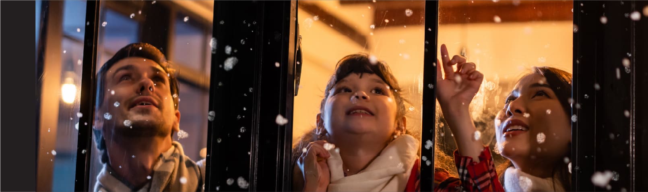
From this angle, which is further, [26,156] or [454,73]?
[26,156]

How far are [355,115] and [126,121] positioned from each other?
1.92 ft

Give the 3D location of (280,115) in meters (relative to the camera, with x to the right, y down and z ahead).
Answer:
(-0.10, 0.04, 1.23)

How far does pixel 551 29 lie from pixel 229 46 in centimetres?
71

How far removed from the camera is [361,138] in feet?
3.90

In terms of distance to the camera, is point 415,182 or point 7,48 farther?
point 7,48

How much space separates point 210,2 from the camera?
1340mm

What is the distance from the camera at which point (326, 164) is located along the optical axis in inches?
47.8

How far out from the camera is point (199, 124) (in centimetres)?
131

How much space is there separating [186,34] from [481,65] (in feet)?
2.30

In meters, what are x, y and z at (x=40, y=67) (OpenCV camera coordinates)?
(-0.74, -0.07, 1.44)

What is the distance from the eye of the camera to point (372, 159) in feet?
3.88

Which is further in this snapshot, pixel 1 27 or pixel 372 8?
pixel 1 27

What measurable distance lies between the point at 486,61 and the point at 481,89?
0.20 feet

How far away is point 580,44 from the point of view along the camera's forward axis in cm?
108

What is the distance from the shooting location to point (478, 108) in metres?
1.13

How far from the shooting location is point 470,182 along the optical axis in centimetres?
112

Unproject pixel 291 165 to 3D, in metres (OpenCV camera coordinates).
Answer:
(-0.07, 0.16, 1.23)

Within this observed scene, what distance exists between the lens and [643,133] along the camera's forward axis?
41.1 inches

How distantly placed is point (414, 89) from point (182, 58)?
57cm

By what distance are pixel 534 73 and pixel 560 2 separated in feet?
0.52
